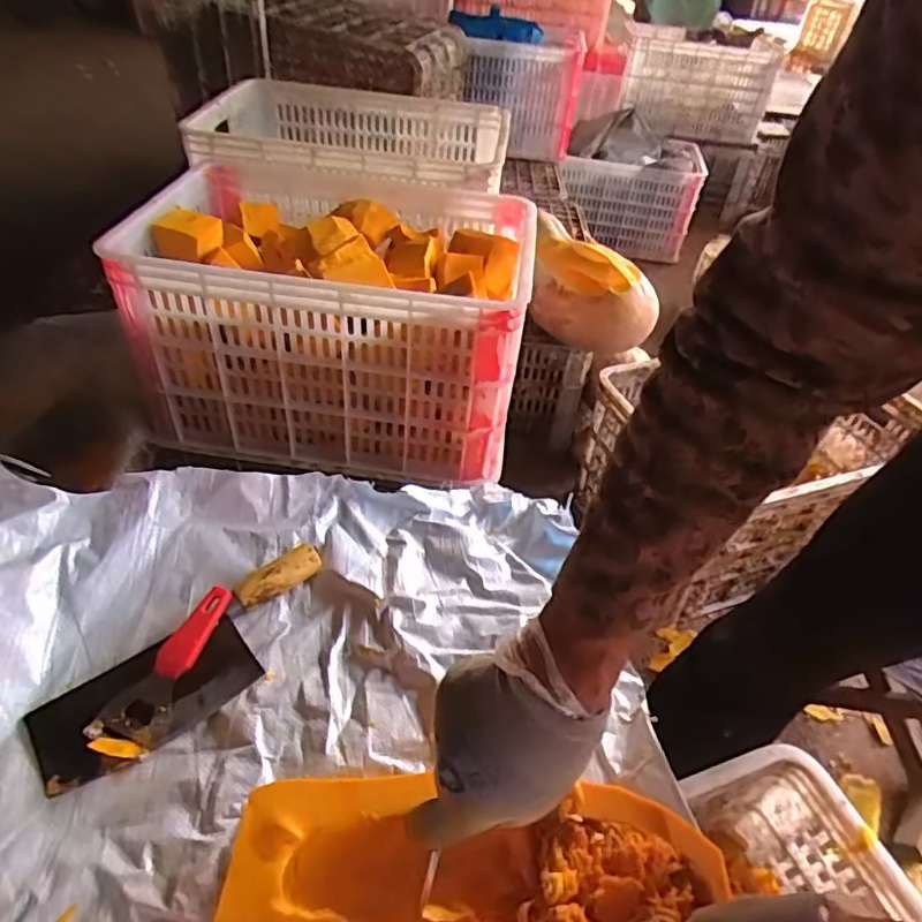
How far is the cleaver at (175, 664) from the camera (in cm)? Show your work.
Opposite edges: (34, 758), (322, 562)
Physical size ≈ 29.8 cm
Size in pixels = sqrt((322 - 34)^2 + (758 - 562)^2) = 348 px
Focal length ≈ 640 px
Distance = focal length * physical size / size in pixels = 640 * 29.8 / 348 = 54.8 cm
